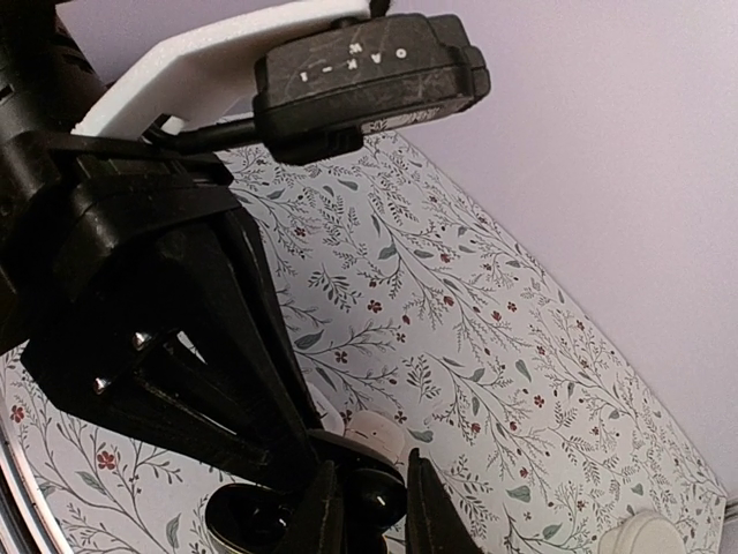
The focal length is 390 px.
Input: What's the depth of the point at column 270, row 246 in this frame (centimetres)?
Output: about 43.8 centimetres
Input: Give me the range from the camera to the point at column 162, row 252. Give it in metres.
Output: about 0.069 metres
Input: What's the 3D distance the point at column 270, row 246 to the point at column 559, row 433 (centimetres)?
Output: about 41.3 centimetres
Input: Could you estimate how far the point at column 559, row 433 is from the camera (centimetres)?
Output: about 41.6 centimetres
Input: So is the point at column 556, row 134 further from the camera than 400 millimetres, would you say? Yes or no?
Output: yes
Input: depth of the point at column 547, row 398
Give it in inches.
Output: about 17.5 inches
